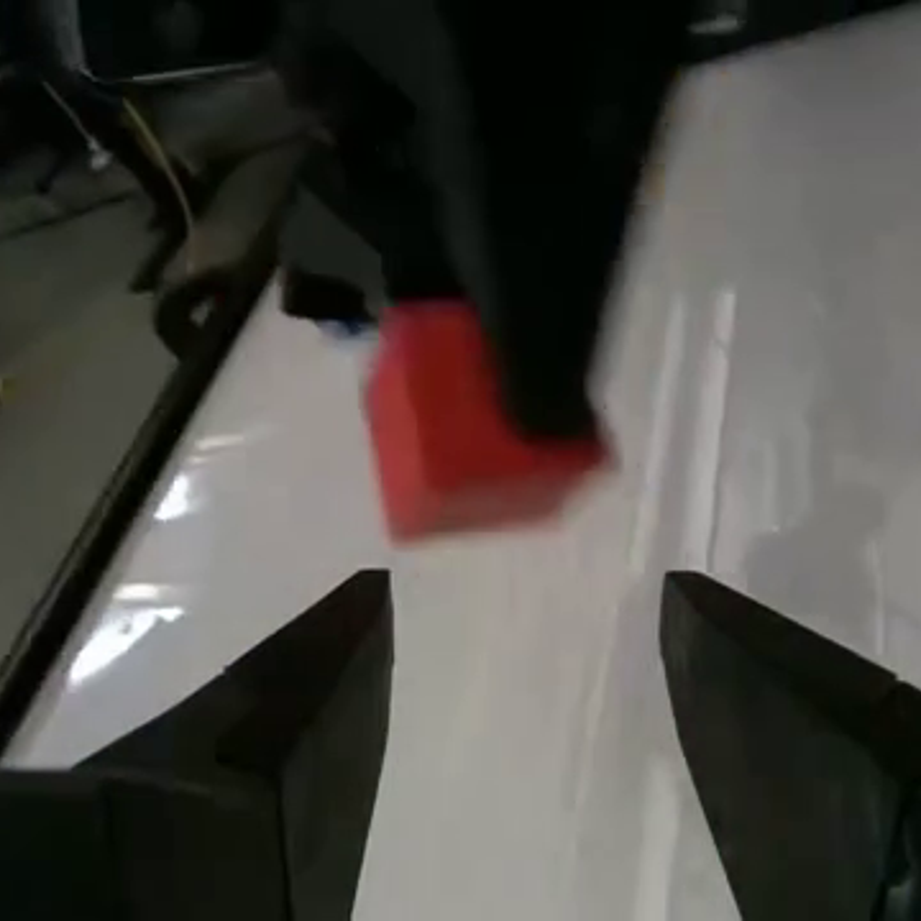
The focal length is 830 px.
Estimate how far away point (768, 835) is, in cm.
7.7
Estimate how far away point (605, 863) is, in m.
0.266
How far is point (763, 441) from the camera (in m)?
0.333
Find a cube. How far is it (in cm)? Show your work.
Location: (459, 459)
Opposite edges: (463, 303), (502, 524)
Span in pixels = sqrt((502 - 463)^2 + (524 - 303)^2) = 224 px
Physical span: about 3.5 cm
Distance from the camera = focal length * physical span / span in pixels = 830 * 3.5 / 224 = 13.0 cm
